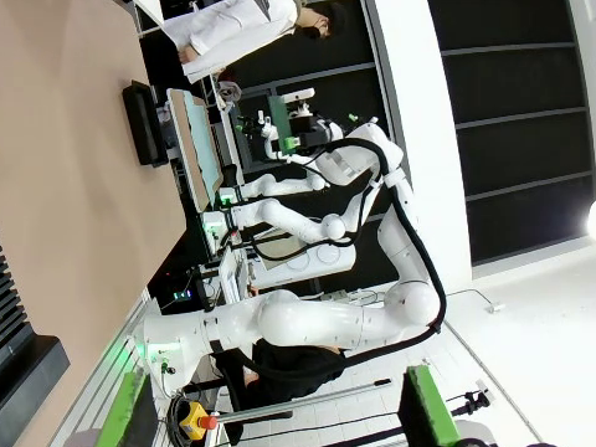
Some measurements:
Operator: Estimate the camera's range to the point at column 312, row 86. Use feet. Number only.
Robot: 16
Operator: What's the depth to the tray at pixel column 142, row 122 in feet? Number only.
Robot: 3
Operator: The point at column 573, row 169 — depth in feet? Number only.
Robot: 17
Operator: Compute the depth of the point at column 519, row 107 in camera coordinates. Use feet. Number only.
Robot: 17
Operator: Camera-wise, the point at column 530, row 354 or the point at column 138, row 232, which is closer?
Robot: point at column 138, row 232
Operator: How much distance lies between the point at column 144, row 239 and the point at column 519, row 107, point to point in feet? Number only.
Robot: 18
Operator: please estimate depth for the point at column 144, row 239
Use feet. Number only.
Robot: 3
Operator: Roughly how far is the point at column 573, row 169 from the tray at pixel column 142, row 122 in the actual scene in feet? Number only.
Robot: 20
